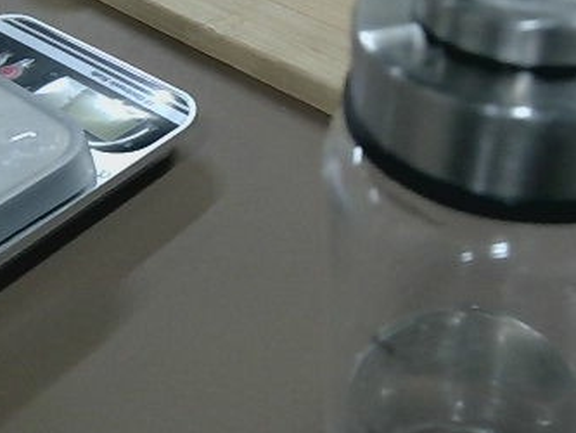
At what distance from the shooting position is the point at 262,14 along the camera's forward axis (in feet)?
1.335

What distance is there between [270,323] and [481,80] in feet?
0.639

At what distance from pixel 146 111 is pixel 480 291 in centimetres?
24.9

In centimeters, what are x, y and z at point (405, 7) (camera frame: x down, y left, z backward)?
(-3.0, -1.7, -11.2)

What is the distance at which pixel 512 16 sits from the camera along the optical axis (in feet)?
0.322

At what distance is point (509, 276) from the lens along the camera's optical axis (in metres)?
0.111

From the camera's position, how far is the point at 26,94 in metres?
0.325

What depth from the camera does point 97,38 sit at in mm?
428

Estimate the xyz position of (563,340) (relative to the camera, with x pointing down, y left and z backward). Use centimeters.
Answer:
(1.8, -4.1, -11.8)

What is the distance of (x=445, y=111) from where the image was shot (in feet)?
0.327

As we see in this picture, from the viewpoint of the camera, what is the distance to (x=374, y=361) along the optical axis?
0.446ft

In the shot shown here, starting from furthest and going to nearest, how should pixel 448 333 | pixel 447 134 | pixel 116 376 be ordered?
1. pixel 116 376
2. pixel 448 333
3. pixel 447 134

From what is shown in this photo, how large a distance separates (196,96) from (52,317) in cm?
13.9

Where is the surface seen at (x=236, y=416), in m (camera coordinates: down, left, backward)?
(0.062, 0.016, -0.258)

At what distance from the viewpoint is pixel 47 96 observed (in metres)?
0.353

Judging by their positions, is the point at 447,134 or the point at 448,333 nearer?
the point at 447,134

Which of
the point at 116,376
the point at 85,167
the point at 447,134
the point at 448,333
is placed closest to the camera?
the point at 447,134

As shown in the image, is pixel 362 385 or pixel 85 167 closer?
pixel 362 385

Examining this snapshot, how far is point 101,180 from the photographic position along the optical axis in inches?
12.23

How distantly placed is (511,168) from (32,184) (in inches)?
8.74

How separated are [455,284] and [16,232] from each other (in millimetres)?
212

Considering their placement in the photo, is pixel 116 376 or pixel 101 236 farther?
pixel 101 236

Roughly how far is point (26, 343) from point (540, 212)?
0.222 meters
